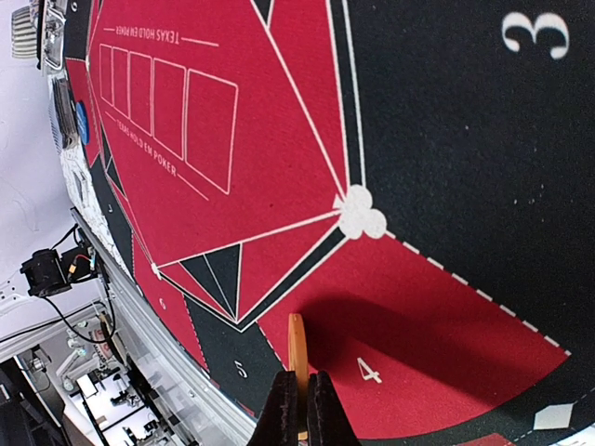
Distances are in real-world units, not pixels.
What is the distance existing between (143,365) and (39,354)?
1.601 ft

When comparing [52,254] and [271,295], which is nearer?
[271,295]

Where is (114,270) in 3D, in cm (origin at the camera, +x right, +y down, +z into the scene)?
(-29.9, 8.1, 45.1)

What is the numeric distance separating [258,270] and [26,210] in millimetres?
799

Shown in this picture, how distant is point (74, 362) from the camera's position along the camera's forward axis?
42.61 inches

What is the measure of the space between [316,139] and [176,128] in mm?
84

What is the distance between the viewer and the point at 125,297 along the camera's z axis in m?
0.436

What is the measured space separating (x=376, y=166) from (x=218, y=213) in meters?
0.081

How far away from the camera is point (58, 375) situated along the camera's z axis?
3.340 ft

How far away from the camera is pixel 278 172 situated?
103mm

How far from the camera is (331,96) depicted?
0.079 metres

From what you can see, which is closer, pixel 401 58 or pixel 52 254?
pixel 401 58

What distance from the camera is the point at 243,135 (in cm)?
10.8

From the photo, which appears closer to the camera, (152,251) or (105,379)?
(152,251)

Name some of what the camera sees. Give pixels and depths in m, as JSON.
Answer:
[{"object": "orange button", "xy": [297, 348], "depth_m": 0.098}]

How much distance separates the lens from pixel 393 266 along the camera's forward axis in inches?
3.33

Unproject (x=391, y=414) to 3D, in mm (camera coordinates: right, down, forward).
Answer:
(37, 78, 107)

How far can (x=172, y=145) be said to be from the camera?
0.147 metres
